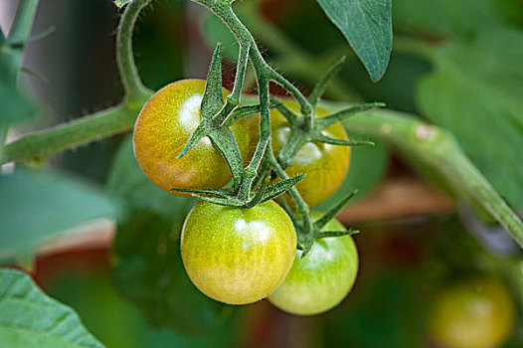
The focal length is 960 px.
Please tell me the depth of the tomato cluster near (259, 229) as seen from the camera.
237 millimeters
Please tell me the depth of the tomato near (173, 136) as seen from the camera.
241 millimeters
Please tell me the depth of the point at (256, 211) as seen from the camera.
239 millimeters
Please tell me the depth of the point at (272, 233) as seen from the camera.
238 millimeters
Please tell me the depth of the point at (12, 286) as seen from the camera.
263 millimeters
